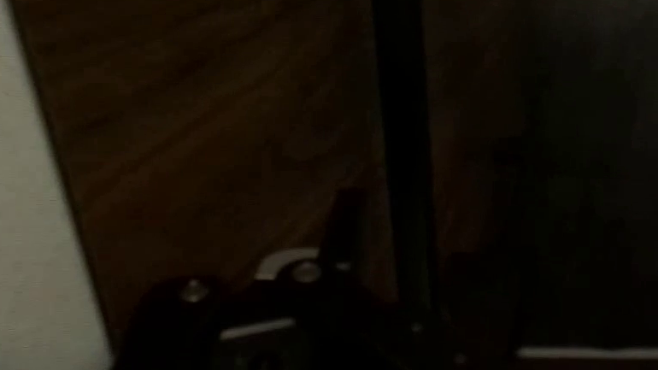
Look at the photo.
Tell me the distance between the surface at (640,250) and the surface at (274,74).
[A] 37 inches
[B] 82 inches

A

Which sits further from the lens, the surface at (321,210) or the surface at (640,250)?
[A] the surface at (640,250)
[B] the surface at (321,210)

A

Is the camera more than 2 inches away from the surface at (118,214)?
[A] Yes
[B] No

A

The surface at (646,106) is how far from the camera?
[A] 12 inches
[B] 56 inches
[C] 20 inches
[D] 33 inches

D

Camera distance of the surface at (129,131)?
[A] 7 inches
[B] 4 inches

B

